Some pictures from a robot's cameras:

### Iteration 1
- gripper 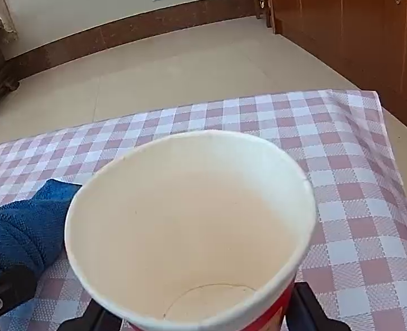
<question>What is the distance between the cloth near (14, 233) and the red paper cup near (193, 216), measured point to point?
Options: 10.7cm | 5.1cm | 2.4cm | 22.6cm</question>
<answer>10.7cm</answer>

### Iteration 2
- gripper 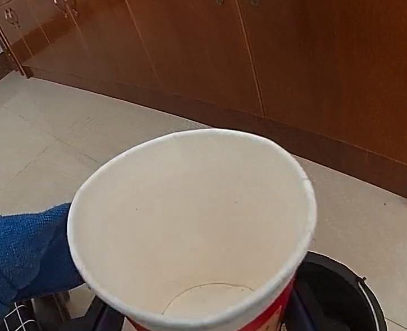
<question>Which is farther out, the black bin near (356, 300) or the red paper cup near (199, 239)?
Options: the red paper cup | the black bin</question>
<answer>the black bin</answer>
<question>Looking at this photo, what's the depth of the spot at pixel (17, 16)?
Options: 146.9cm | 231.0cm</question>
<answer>146.9cm</answer>
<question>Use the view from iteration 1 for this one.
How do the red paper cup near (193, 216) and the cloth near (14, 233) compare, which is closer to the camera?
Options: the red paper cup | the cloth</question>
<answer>the red paper cup</answer>
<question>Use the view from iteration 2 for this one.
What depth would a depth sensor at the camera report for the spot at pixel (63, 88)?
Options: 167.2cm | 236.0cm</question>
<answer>167.2cm</answer>
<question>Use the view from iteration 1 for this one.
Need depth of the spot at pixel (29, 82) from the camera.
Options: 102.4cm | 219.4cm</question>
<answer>219.4cm</answer>
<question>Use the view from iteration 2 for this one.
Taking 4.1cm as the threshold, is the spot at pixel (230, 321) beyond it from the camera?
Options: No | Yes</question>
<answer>Yes</answer>
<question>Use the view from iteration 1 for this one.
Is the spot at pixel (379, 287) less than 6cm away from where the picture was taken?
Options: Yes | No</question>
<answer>No</answer>
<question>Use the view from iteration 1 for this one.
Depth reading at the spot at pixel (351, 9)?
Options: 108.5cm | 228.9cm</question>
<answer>108.5cm</answer>
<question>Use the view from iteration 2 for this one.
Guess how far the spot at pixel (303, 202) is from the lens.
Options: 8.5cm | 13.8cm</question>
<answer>8.5cm</answer>
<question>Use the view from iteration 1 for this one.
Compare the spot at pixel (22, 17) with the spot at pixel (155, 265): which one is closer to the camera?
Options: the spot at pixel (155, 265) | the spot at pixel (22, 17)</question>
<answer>the spot at pixel (155, 265)</answer>
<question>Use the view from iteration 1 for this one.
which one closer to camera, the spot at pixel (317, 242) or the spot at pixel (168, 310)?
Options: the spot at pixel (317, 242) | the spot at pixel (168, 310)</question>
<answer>the spot at pixel (168, 310)</answer>
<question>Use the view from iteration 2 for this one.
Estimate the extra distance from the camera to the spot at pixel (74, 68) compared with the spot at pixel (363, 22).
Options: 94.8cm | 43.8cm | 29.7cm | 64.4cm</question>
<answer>94.8cm</answer>
